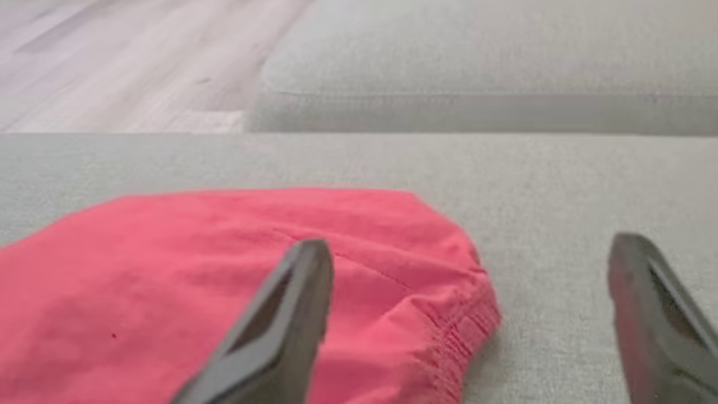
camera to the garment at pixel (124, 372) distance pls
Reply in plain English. 23.5 cm or so.
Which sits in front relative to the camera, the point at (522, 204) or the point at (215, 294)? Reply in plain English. The point at (215, 294) is nearer the lens.
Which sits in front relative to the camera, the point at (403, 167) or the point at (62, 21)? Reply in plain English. The point at (403, 167) is nearer.
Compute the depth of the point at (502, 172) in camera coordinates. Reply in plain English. The camera is 38.8 cm from the point at (502, 172).
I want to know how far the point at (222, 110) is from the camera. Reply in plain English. That's 140.4 cm.
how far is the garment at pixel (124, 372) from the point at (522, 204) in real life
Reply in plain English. About 20.5 cm, straight-line.
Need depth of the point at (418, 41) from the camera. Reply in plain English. It's roughly 63.3 cm from the lens.
